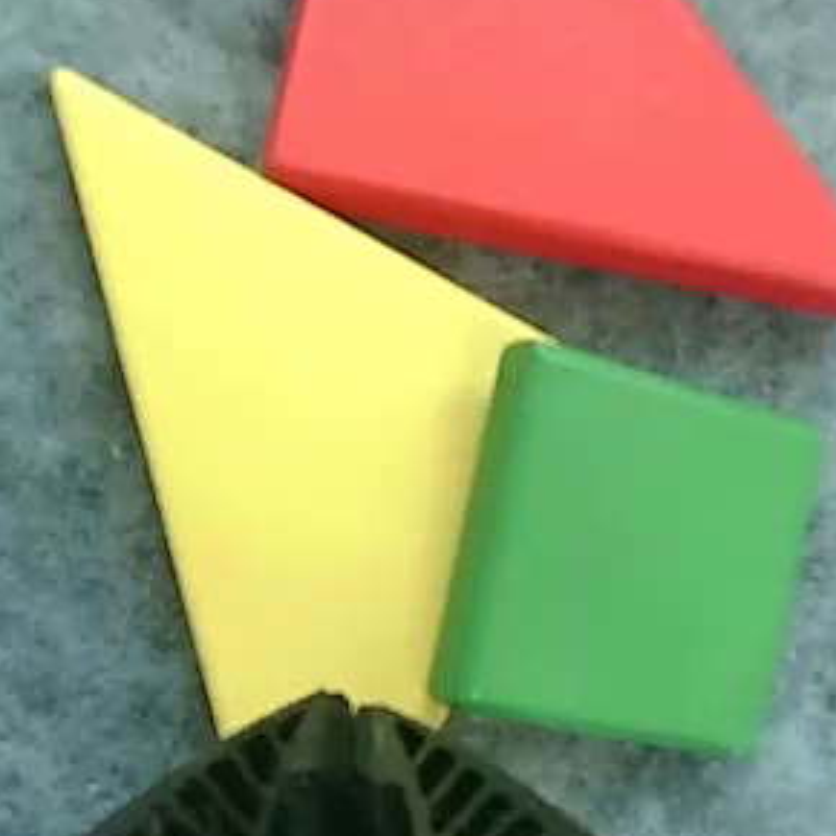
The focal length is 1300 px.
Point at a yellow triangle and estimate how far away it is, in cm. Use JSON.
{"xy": [292, 430], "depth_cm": 12.8}
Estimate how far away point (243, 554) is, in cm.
12.7
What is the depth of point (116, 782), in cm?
13.1
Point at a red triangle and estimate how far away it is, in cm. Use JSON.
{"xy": [520, 38], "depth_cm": 13.6}
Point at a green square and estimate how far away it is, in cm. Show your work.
Location: (632, 552)
Edges: (591, 735), (667, 382)
Span in the image = √((667 - 591)² + (735 - 382)²) = 361 px
Actual span ≈ 3.4 cm
Distance from the camera = focal length · actual span / span in the image = 1300 · 3.4 / 361 = 12.2 cm
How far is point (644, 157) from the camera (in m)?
0.135
